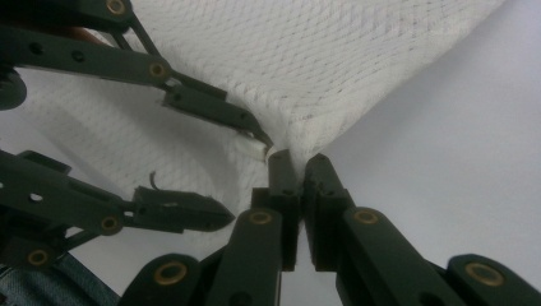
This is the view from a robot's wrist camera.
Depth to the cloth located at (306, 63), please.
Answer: about 14.9 cm
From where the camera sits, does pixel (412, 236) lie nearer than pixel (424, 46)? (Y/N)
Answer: N
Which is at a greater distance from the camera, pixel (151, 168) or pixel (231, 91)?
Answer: pixel (151, 168)
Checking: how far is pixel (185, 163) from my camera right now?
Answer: about 16.0 cm
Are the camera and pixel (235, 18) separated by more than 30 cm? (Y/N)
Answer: N
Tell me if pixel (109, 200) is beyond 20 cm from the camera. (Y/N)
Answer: N
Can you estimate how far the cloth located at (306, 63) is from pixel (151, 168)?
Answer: about 10.7 cm
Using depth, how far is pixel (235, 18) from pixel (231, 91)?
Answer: about 6.9 cm
